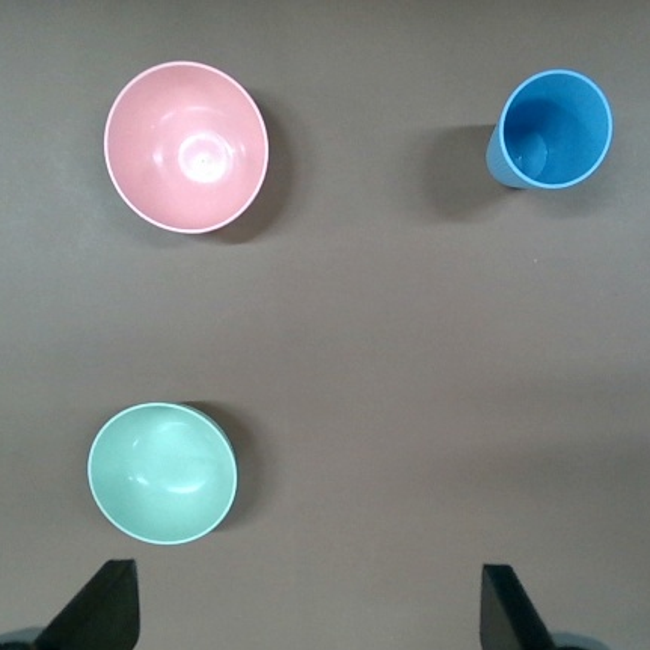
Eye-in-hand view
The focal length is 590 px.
A person stands in front of the camera, facing it. Which of their hands, right or left, is nearer to the blue cup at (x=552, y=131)?
left
If the robot was trying to centre the blue cup, did its aim overshoot to the right?
no
